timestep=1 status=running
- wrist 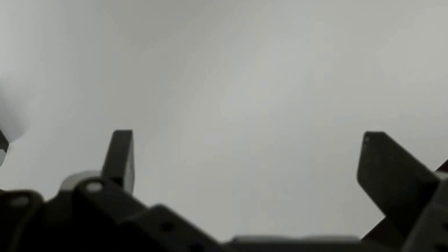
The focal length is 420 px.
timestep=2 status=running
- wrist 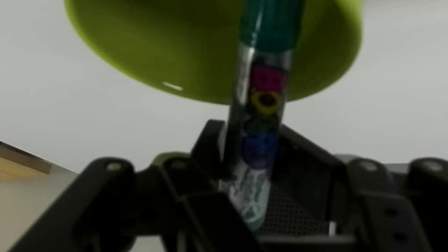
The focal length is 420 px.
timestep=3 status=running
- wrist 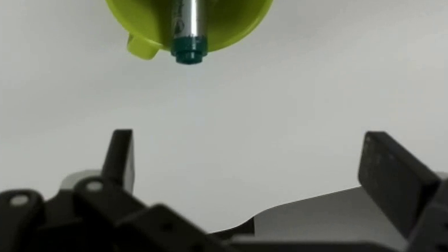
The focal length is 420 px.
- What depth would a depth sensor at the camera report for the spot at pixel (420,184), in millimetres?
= 135
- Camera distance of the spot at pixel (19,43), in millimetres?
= 345
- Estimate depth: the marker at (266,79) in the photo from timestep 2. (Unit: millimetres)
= 137
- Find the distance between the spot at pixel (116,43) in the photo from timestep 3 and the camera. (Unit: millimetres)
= 349
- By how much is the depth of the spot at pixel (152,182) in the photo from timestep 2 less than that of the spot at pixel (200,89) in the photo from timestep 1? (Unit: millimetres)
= 440
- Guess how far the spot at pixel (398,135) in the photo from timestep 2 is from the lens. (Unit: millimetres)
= 406
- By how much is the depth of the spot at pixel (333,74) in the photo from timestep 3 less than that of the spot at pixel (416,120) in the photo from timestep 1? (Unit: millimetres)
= 305
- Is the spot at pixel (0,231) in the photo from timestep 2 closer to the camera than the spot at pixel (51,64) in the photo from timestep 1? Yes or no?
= no
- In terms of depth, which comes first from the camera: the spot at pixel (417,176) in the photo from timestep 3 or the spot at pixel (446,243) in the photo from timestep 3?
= spot at pixel (446,243) in the photo from timestep 3
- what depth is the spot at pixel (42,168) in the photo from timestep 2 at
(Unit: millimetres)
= 1232
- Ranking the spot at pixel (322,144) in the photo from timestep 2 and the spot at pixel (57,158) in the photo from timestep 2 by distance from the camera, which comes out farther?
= spot at pixel (57,158) in the photo from timestep 2
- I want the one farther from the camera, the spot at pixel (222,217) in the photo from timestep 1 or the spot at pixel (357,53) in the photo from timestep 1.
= spot at pixel (222,217) in the photo from timestep 1
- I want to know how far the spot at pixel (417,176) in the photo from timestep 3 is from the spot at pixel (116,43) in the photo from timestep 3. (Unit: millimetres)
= 274
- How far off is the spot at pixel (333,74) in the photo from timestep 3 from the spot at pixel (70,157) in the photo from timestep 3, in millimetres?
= 300
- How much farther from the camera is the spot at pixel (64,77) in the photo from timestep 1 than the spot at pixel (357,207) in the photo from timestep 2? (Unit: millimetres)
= 392
